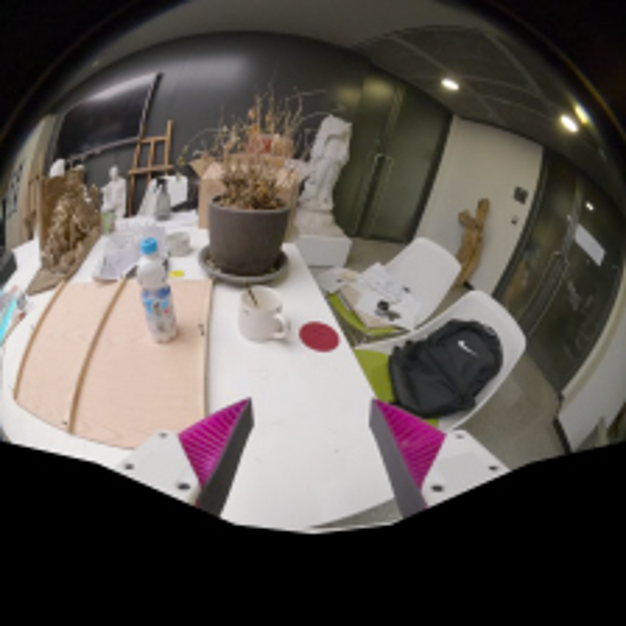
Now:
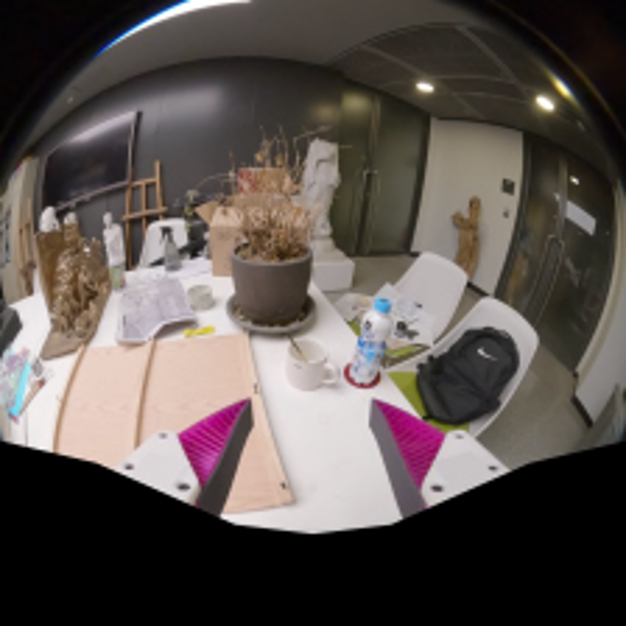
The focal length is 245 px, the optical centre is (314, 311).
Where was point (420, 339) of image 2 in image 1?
[401, 322]
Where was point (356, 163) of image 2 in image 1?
[369, 146]
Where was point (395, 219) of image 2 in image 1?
[401, 207]
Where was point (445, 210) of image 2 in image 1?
[453, 207]
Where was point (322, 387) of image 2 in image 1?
[272, 340]
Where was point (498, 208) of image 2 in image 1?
[507, 214]
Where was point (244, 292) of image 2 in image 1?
[215, 239]
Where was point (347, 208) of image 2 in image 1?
[354, 188]
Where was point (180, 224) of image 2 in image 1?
[182, 181]
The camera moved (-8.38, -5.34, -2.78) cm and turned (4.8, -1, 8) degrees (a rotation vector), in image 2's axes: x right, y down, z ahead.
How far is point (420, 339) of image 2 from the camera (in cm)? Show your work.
Match in image 1: (401, 322)
Lens distortion: too large to triangulate
Depth ~ 113.3 cm
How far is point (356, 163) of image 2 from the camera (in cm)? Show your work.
Match in image 1: (369, 146)
Lens distortion: too large to triangulate
Depth ~ 282.1 cm
